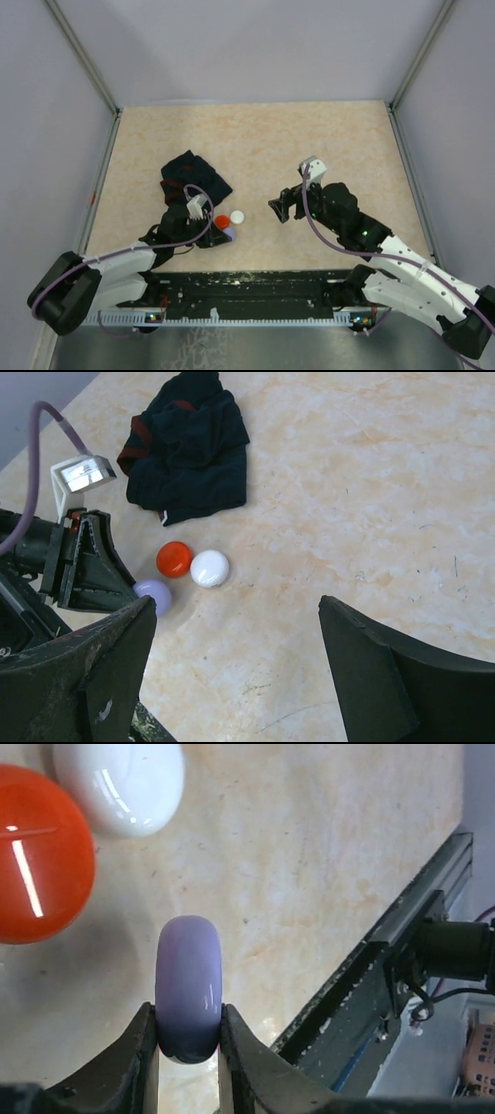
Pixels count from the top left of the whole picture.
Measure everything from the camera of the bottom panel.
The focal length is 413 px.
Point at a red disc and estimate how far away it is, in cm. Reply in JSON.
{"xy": [4, 852], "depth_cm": 10.5}
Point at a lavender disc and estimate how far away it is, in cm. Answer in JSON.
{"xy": [188, 977], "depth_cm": 11.6}
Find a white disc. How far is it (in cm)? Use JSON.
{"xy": [118, 770], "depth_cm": 12.9}
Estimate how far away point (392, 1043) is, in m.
0.43
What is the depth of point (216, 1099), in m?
0.22
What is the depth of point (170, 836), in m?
0.17
